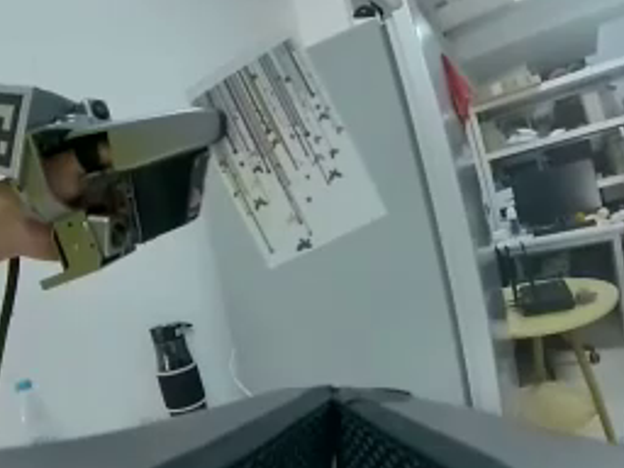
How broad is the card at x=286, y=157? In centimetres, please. 8.7 cm.
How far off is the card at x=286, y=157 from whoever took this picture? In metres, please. 0.237 m.
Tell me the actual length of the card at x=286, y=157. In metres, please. 0.130 m.
